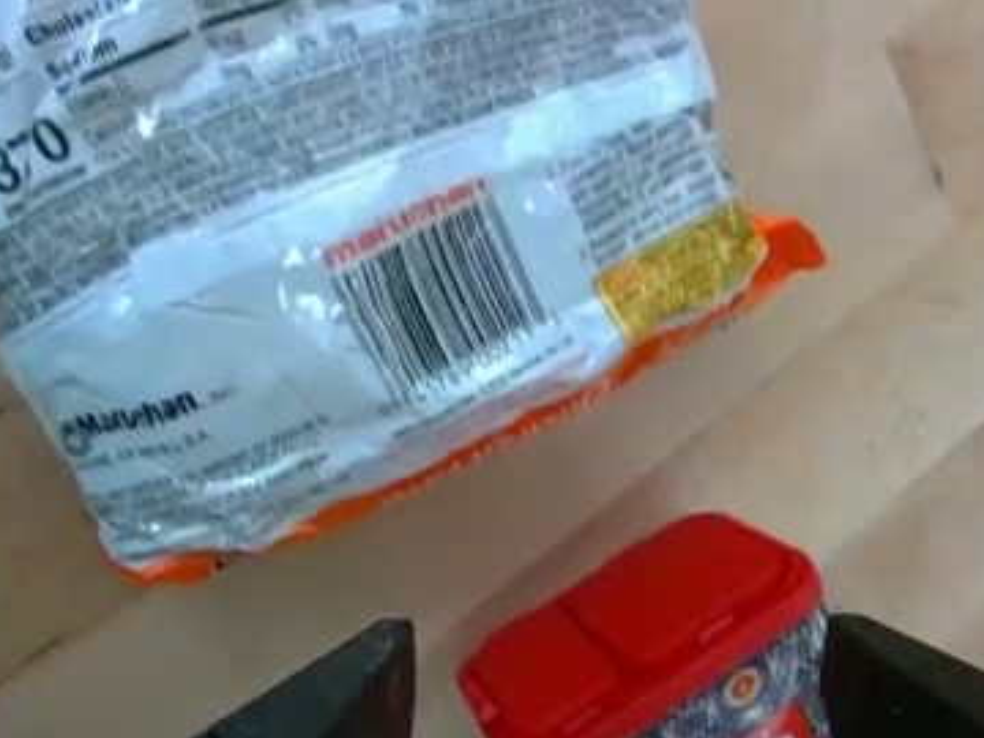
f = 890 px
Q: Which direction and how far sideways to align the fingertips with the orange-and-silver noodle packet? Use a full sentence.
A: Relative to the jaws, the side-to-side position of the orange-and-silver noodle packet is 4.1 cm to the left.
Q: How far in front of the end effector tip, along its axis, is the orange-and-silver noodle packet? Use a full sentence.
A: Ignoring sideways offset, the orange-and-silver noodle packet is ahead of the fingertips along the approach axis by 3.0 cm.
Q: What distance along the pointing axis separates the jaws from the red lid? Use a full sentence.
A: The remaining forward travel before the fingers are even with the red lid is 4.1 cm.
